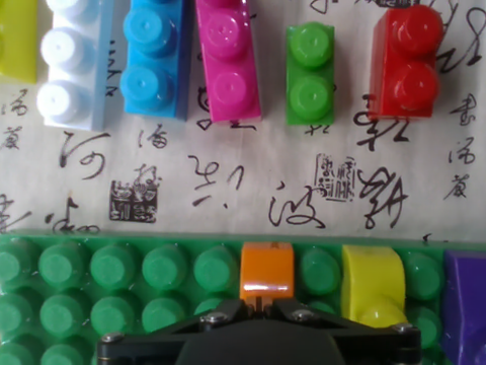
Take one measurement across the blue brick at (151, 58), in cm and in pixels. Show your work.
Physical size ≈ 3.9 cm
Edges: (128, 57), (189, 60)
Apparent size = √((189 - 128)² + (60 - 57)²) = 61 px
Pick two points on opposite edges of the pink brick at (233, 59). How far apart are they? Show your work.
Physical size ≈ 2.9 cm
Edges: (203, 63), (253, 57)
Apparent size = √((253 - 203)² + (63 - 57)²) = 50 px
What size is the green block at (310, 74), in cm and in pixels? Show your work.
Physical size ≈ 6.0 cm
Edges: (310, 22), (310, 124)
Apparent size = 124 - 22 = 102 px
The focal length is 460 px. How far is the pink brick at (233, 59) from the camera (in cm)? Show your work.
Distance = focal length · physical size / apparent size = 460 · 2.9 / 50 = 26.7 cm
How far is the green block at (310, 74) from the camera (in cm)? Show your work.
Distance = focal length · physical size / apparent size = 460 · 6.0 / 102 = 27.1 cm
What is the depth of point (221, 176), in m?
0.313
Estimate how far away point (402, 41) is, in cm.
25.9
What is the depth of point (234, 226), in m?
0.316
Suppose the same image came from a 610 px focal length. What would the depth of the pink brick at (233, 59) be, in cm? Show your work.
Distance = focal length · physical size / apparent size = 610 · 2.9 / 50 = 35.4 cm
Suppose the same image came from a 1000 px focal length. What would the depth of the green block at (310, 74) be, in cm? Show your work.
Distance = focal length · physical size / apparent size = 1000 · 6.0 / 102 = 58.8 cm
